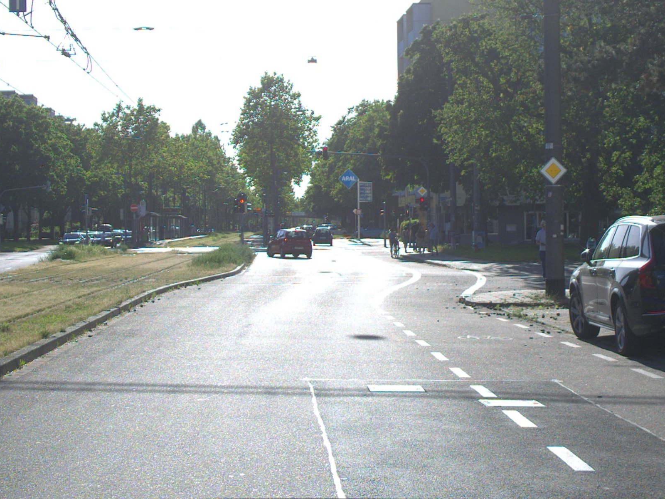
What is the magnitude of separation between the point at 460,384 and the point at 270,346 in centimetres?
475

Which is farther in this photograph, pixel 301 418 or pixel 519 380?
pixel 519 380

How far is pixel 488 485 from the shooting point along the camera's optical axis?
27.6 ft

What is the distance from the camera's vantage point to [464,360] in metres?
16.8

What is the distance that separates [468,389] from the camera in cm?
1353

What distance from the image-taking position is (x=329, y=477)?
8.58 m

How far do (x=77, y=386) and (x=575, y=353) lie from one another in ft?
23.2

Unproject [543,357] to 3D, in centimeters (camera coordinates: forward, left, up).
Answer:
(1747, -258, -131)

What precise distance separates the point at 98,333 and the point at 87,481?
11.9 m

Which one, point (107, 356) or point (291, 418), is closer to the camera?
point (291, 418)

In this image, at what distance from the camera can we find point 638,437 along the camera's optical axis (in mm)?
10514

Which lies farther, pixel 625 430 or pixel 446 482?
pixel 625 430

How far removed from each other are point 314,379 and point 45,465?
5685mm

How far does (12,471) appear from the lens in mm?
8767

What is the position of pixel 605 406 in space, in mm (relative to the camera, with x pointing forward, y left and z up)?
(12488, -2386, -1362)

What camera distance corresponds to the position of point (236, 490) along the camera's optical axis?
8254 millimetres

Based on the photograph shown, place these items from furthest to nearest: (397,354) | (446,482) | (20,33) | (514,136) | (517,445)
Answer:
(514,136)
(20,33)
(397,354)
(517,445)
(446,482)

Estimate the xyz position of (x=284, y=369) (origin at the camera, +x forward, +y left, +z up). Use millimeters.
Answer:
(15346, 521, -1288)

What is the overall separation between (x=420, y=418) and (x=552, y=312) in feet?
53.3

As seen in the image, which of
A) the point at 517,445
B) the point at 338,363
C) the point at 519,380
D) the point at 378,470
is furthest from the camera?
the point at 338,363

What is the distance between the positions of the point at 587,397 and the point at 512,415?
64.5 inches

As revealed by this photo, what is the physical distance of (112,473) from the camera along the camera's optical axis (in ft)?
28.3

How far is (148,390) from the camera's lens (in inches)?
523
